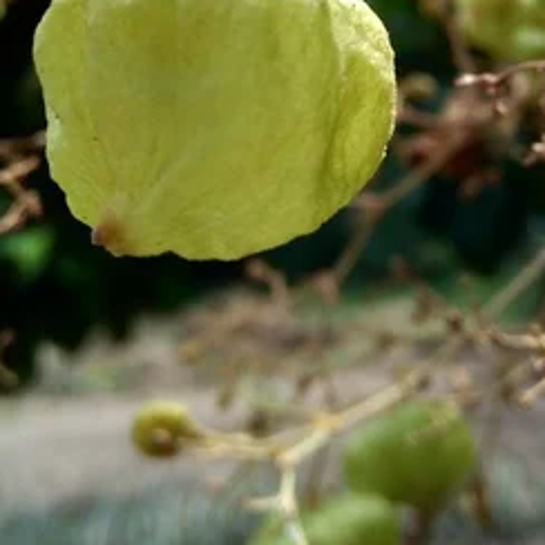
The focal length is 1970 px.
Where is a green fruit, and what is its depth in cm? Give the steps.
Location: (213, 106)
Edge pixels: (48, 106), (391, 101)
Span in the image = √((391 - 48)² + (106 - 101)²) = 343 px
True span ≈ 2.9 cm
Distance = focal length · true span / span in the image = 1970 · 2.9 / 343 = 16.7 cm
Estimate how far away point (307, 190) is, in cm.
16.6
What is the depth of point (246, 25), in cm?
16.4
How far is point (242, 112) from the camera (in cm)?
16.4
